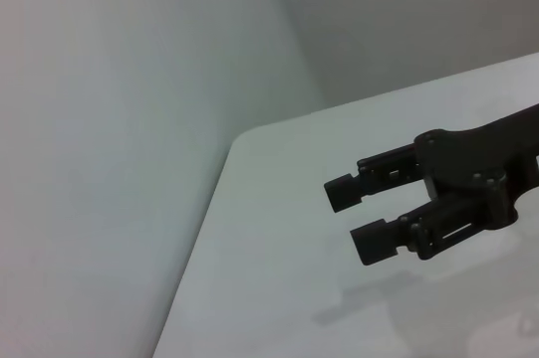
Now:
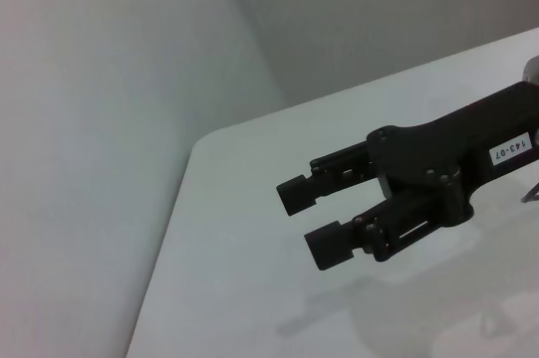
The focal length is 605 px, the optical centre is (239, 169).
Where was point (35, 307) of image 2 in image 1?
[83, 286]
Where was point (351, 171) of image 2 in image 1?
[397, 172]
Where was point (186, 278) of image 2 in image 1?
[224, 268]
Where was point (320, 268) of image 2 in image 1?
[364, 262]
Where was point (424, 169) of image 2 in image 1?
[471, 173]
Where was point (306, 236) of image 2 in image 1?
[352, 231]
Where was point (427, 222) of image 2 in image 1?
[471, 224]
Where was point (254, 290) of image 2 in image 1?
[291, 283]
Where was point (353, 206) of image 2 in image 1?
[391, 206]
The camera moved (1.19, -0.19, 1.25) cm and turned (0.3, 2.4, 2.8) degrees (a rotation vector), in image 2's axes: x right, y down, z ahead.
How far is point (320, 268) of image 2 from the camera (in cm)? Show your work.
In image 1: (364, 262)
Lens distortion: small
Without the rotation = (364, 262) rotated by (-0.3, -2.4, -2.8) degrees = (342, 259)
Parallax in x = 342 - 320 = 22 px
Pixels from centre = 342 - 239 = 103 px
Depth = (focal length * move right - pixels from centre * move ahead) / parallax = (605 * 1.19 - 103 * 1.25) / 22 = (719.95 - 128.75) / 22 = 591.2 / 22 = 26.9 cm
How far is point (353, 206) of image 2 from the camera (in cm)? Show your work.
In image 1: (391, 206)
Lens distortion: small
Without the rotation = (391, 206) rotated by (-0.3, -2.4, -2.8) degrees = (366, 202)
Parallax in x = 366 - 353 = 13 px
Pixels from centre = 366 - 239 = 127 px
Depth = (focal length * move right - pixels from centre * move ahead) / parallax = (605 * 1.19 - 127 * 1.25) / 13 = (719.95 - 158.75) / 13 = 561.2 / 13 = 43.2 cm
